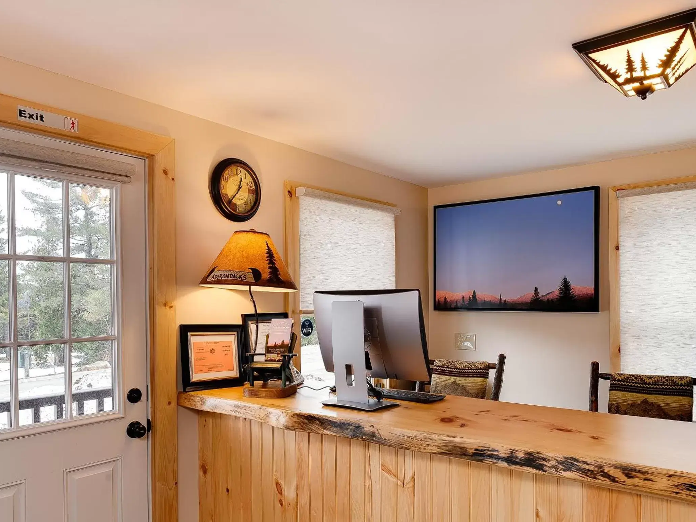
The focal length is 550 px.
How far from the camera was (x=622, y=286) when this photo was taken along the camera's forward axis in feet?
12.0

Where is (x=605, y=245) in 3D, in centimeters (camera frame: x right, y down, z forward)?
(175, -11, 375)

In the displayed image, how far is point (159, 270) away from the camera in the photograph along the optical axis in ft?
8.32

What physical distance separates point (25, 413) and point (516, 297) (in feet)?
10.5

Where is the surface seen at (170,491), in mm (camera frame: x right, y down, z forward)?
(-813, 1059, 2547)

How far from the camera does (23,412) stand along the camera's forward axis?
6.92 ft

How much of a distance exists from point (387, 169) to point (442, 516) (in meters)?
2.60

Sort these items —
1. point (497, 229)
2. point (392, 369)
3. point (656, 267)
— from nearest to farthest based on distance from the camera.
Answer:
point (392, 369)
point (656, 267)
point (497, 229)

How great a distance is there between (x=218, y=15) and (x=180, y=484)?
6.74 ft

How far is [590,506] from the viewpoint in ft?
5.16

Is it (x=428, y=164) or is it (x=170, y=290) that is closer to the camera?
(x=170, y=290)

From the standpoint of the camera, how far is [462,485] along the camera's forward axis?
1824 mm

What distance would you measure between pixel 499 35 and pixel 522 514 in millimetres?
1595

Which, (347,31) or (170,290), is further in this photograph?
(170,290)

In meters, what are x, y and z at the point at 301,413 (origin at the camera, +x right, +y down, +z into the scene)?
(-0.18, 0.59, 2.14)

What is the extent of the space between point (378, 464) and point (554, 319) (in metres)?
2.40

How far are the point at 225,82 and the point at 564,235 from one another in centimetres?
262

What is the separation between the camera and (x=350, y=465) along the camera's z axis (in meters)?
2.10

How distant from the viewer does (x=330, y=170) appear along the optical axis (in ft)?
11.9

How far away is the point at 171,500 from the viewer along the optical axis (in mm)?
2551

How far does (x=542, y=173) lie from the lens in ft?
13.3

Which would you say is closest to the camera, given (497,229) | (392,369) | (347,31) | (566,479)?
(566,479)

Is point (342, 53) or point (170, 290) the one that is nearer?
point (342, 53)
